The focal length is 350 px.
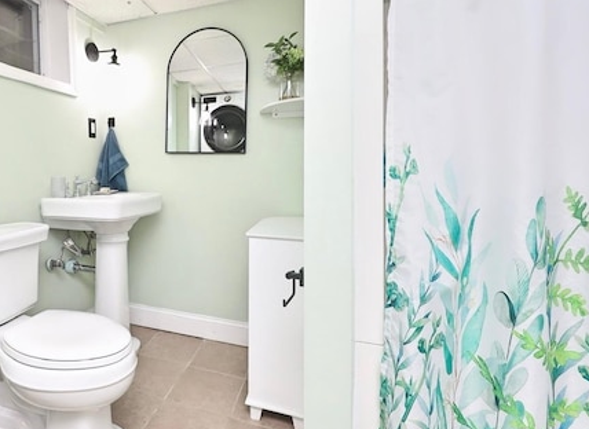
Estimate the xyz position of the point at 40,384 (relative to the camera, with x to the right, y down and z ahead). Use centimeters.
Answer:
(-81, 54, 100)

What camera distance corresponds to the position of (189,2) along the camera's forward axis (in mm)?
2138

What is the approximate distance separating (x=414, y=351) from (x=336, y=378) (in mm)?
223

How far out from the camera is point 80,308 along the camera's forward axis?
207 centimetres

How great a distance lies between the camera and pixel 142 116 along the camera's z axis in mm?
2298

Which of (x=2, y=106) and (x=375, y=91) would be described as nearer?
(x=375, y=91)

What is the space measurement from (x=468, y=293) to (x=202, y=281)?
1.70 meters

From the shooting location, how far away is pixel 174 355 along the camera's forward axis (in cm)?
198

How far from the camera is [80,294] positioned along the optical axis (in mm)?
2074

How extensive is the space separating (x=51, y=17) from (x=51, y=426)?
208 centimetres

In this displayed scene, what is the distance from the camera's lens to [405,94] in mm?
974

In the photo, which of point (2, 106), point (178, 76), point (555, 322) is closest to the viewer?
point (555, 322)

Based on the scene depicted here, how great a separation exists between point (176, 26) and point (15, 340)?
77.1 inches

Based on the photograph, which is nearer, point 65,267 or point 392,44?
point 392,44

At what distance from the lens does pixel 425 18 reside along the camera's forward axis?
956 mm

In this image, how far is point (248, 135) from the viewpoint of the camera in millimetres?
2145

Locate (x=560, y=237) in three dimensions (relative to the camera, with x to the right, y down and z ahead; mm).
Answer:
(579, 58, 838)

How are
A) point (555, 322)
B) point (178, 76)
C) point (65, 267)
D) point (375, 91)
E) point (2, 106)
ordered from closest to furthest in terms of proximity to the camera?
point (555, 322) < point (375, 91) < point (2, 106) < point (65, 267) < point (178, 76)

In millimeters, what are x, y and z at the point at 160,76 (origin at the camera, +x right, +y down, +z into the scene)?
(-864, -859, 2278)

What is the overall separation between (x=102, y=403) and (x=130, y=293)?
1427mm

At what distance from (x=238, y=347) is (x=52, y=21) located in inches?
84.7

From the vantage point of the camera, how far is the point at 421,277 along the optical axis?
37.0 inches
